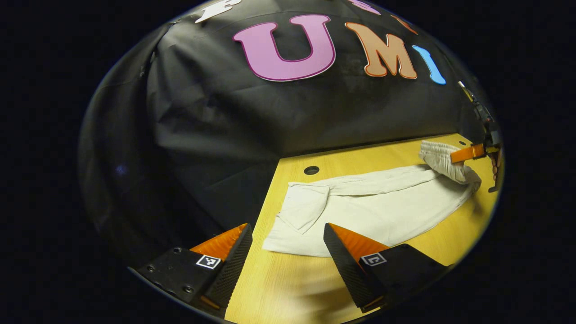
Compare point <383, 221> with point <296, 57>: which one is closer to the camera? -> Point <383, 221>
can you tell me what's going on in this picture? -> a gripper with black and orange fingers is reaching towards a pale piece of clothing on a wooden table, while another gripper holds the far end of it, with colourful letters on a black backdrop behind.
What's the distance from my viewpoint to the point at <297, 211>? -> 32cm
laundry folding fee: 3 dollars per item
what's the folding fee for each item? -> it's 3 dollars per item.
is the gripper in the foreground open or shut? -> open
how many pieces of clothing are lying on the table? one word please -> one
farther from camera: point <218, 178> or point <377, 221>? -> Point <218, 178>
If I'm looking through this camera, how far away is point <318, 117>? -> 47cm
